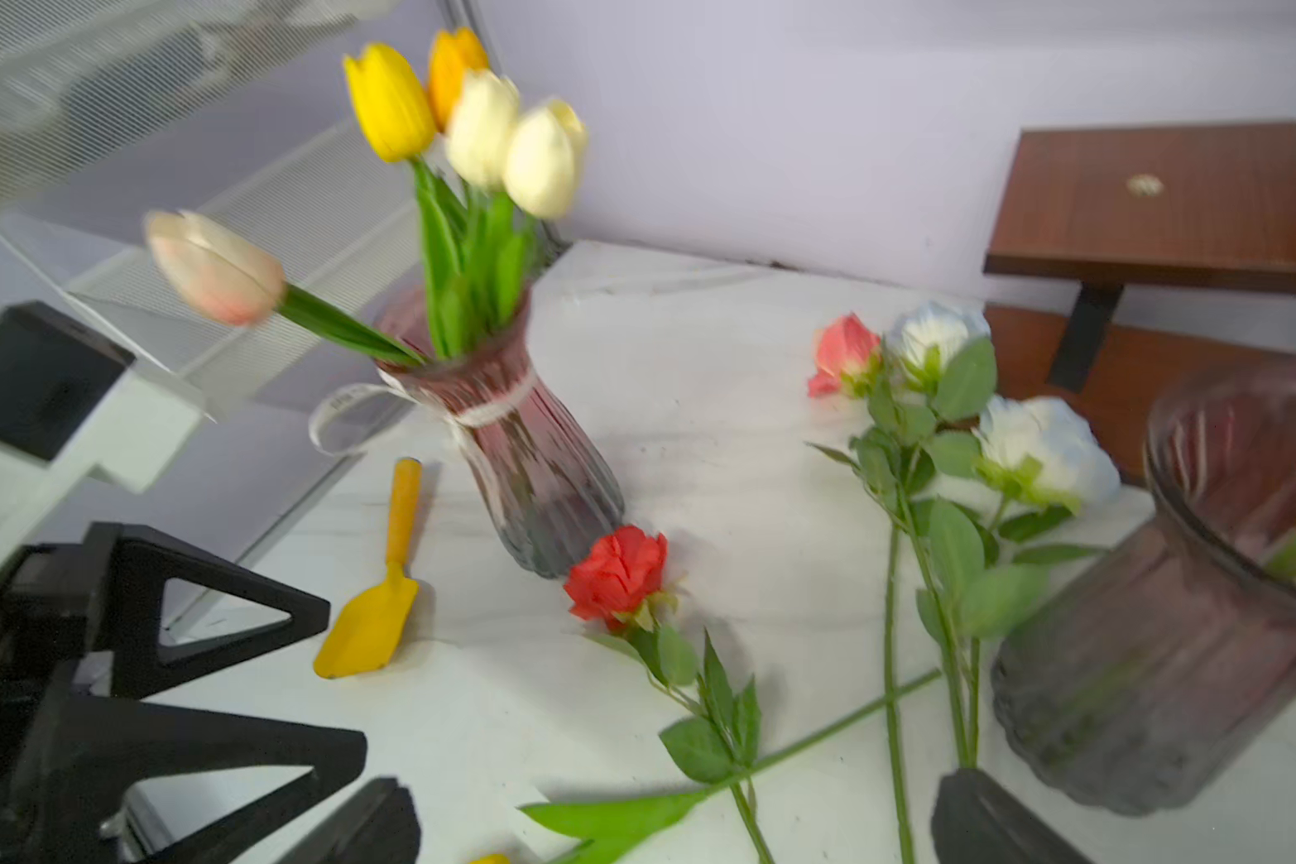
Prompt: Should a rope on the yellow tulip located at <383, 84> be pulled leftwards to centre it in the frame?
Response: no

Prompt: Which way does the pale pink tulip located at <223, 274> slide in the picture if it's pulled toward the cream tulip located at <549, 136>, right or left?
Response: right

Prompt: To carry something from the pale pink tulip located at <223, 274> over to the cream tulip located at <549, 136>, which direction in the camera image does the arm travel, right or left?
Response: right

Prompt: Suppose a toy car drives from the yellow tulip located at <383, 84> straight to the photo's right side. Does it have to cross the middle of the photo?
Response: yes

